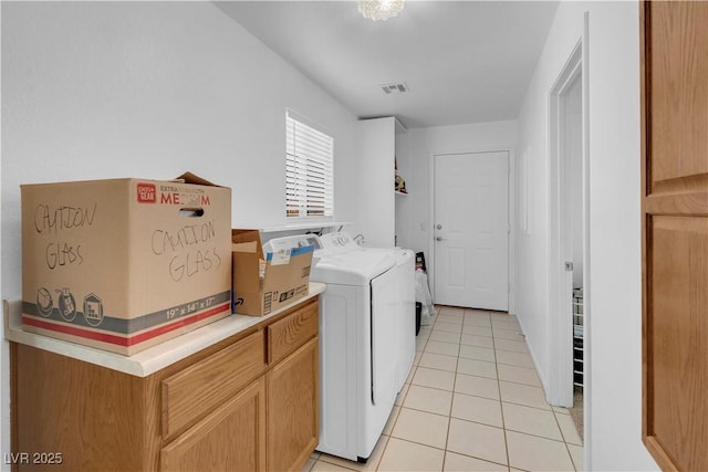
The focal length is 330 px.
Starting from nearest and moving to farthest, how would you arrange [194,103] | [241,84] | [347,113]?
[194,103], [241,84], [347,113]

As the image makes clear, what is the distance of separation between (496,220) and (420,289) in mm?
1355

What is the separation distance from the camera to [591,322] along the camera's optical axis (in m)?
1.35

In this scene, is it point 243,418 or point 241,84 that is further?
point 241,84

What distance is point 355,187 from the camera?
3.66 m

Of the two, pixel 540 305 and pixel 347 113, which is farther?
pixel 347 113

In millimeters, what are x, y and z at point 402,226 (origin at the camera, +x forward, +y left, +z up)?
(4500, -661, 137)

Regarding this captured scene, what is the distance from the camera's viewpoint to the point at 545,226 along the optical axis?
2.23m

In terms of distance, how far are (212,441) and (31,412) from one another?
561mm

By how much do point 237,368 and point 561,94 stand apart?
2.36 metres

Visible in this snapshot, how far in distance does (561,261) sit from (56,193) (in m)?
2.43

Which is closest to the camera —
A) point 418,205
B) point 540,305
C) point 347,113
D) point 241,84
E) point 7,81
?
point 7,81

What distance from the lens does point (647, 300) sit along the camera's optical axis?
2.60 ft

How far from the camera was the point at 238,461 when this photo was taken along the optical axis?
1.14m

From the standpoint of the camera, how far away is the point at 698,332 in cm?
60

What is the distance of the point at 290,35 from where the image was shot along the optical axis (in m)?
2.06

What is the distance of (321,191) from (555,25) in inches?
78.6

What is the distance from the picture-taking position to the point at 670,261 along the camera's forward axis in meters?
0.69

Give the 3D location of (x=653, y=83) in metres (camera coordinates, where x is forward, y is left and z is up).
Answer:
(0.74, -0.67, 0.34)

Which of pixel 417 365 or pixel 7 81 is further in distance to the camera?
pixel 417 365

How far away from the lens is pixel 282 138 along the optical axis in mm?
2365

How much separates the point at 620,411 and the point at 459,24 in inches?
80.7

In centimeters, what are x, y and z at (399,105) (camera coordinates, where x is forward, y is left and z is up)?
(339, -48, 135)
